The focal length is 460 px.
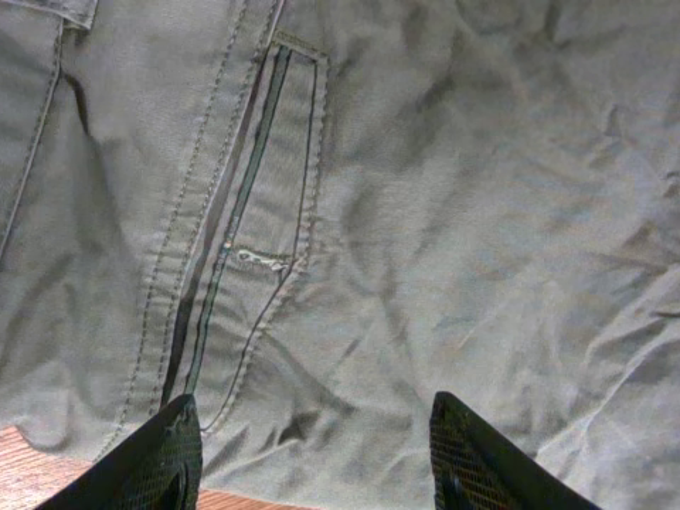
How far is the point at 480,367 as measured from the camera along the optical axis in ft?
0.582

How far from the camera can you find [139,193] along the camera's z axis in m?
0.153

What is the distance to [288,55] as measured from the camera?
153mm

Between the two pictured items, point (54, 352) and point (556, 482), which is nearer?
point (556, 482)

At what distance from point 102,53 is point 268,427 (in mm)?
139

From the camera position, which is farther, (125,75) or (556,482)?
(125,75)

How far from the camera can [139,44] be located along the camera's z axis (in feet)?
0.475

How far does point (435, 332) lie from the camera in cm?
17.2

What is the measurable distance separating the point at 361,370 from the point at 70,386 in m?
0.100

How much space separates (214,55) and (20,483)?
167 mm

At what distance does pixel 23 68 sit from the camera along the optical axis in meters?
0.137

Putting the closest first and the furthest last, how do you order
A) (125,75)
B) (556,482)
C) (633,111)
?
(556,482) < (125,75) < (633,111)

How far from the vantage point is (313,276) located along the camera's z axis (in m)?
0.168

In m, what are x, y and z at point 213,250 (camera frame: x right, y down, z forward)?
(-0.046, -0.002, 0.163)

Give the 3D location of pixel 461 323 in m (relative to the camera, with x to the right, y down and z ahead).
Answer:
(0.045, 0.026, 0.173)

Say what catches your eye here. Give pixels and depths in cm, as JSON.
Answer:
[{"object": "seamed pocket", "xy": [254, 242], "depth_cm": 16.6}]

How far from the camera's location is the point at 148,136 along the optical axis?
0.494 ft

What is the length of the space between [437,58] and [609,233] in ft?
0.299
